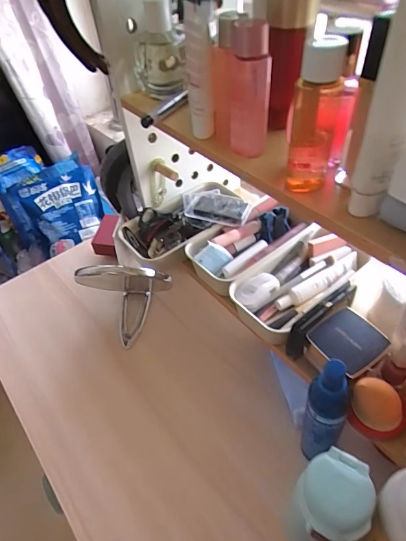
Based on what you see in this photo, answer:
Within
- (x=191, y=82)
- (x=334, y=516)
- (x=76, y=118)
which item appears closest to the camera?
(x=334, y=516)

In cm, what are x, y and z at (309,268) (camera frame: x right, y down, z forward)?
(14.6, -0.3, 50.7)

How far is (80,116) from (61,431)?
924 millimetres

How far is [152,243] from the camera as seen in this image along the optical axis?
0.590 meters

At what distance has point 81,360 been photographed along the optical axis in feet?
1.982

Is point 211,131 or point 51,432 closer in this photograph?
point 211,131

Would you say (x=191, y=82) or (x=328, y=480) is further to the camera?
(x=191, y=82)

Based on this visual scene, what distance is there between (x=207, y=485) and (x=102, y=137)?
41.63 inches

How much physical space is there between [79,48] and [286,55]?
283 millimetres

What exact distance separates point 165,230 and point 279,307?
0.225 m

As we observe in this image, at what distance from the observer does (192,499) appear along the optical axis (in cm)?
46.4

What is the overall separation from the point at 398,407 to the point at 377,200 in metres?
0.230

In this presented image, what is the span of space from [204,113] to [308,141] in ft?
0.366

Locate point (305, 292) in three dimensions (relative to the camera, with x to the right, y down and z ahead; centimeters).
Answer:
(13.4, 2.9, 48.8)

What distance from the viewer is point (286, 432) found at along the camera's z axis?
1.614ft

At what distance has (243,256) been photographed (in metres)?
0.548

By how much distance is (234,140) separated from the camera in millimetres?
356

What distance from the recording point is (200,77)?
34.4cm

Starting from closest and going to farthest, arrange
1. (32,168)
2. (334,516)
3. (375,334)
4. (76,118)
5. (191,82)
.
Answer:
(334,516) < (191,82) < (375,334) < (32,168) < (76,118)

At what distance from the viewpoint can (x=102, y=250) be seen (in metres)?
0.713

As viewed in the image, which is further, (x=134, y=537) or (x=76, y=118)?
(x=76, y=118)

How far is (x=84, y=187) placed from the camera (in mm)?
864

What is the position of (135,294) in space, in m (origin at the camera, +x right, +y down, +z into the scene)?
(-0.119, 0.043, 0.657)
